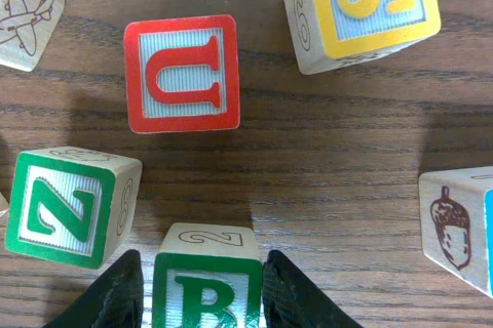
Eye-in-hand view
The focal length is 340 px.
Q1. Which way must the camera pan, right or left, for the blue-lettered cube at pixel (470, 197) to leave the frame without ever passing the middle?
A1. Left

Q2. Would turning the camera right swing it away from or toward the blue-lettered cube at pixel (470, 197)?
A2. Toward

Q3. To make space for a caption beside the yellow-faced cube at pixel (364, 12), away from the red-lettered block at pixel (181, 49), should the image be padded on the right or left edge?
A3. Right

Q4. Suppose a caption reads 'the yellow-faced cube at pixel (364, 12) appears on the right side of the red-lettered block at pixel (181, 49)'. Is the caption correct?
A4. Yes

